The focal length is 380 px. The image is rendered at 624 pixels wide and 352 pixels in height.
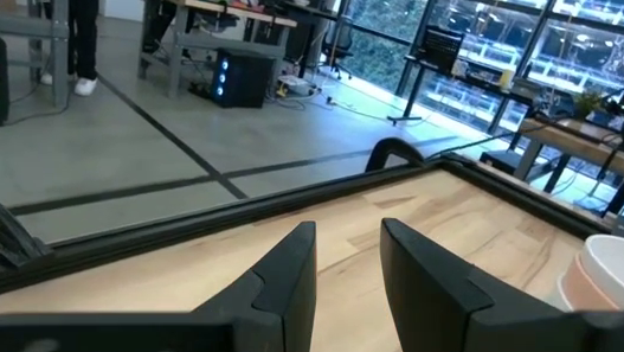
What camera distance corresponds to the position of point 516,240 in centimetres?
57.6

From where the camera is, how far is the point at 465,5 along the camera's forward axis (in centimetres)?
421.0

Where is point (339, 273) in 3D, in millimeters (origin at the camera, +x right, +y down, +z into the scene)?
(28, 99, 392)

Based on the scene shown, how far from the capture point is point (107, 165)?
206.6 cm

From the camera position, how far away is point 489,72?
357.5 cm

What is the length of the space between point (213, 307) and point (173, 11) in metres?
3.76

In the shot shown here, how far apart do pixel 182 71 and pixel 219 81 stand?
0.63 m

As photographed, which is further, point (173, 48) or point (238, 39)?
point (238, 39)

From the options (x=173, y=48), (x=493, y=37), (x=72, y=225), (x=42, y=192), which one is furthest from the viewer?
(x=493, y=37)

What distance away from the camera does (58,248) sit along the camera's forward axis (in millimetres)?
300

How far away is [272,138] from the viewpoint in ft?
10.12

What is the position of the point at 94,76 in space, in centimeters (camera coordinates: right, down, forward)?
(-168.9, -77.0, 293.5)

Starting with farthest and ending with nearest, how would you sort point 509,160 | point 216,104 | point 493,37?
point 493,37 → point 216,104 → point 509,160

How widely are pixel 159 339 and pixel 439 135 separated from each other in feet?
13.96

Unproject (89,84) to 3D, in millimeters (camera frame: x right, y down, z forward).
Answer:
(-1718, -703, 2923)

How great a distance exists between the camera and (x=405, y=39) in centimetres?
461.2

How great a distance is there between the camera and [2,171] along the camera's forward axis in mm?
1785

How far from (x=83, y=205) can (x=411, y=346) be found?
192.9cm

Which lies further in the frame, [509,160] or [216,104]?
[216,104]

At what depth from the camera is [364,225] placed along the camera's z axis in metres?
0.49

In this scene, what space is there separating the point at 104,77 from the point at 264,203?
11.650 ft

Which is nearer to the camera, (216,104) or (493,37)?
(216,104)

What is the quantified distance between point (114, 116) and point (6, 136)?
0.69 m
